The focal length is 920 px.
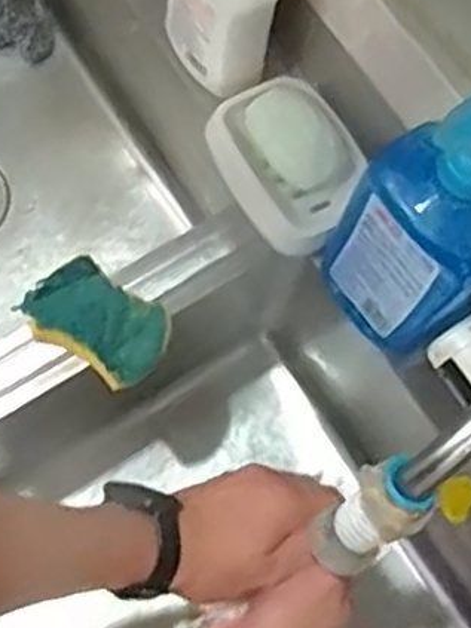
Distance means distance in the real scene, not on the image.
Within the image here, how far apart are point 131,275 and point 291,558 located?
0.834 feet

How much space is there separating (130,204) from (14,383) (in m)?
0.354

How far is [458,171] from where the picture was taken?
0.501m

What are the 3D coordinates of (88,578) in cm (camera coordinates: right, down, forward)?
(-7.5, 13.4, 47.3)

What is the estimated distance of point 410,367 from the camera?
0.703 metres

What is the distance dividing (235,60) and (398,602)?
0.509 meters

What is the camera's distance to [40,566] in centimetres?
43.3

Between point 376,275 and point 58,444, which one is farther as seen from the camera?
point 58,444

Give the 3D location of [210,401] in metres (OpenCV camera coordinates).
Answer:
(-0.025, 0.085, 0.905)

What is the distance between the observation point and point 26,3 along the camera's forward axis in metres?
1.013

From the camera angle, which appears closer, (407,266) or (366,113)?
(407,266)

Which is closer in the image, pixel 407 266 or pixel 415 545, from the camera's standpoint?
pixel 407 266

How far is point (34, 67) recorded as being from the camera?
102.4 cm

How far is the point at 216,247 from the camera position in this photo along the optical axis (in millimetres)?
708

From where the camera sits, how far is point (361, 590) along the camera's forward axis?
866 millimetres

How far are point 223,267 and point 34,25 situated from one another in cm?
46.5

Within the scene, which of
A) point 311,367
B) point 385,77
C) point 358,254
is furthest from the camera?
point 311,367

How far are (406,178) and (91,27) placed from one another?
0.518 metres

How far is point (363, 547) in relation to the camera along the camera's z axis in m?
0.511

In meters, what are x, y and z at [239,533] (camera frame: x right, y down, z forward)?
(0.002, 0.126, 0.536)

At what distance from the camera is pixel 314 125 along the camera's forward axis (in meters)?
0.693

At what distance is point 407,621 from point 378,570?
0.050 metres

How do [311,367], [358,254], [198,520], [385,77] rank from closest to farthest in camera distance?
[198,520]
[358,254]
[385,77]
[311,367]
